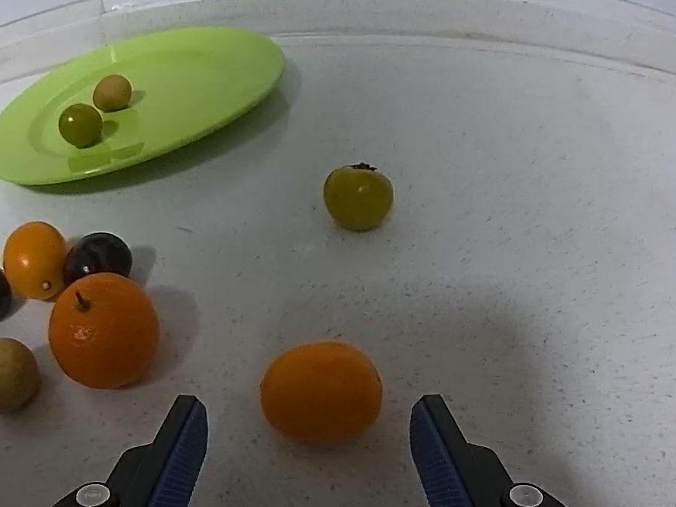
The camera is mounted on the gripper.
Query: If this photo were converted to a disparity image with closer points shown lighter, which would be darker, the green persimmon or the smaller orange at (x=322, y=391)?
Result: The green persimmon
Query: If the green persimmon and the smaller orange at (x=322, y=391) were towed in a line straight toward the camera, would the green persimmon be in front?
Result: No
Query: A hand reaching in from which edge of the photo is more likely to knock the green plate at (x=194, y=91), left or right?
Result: Left
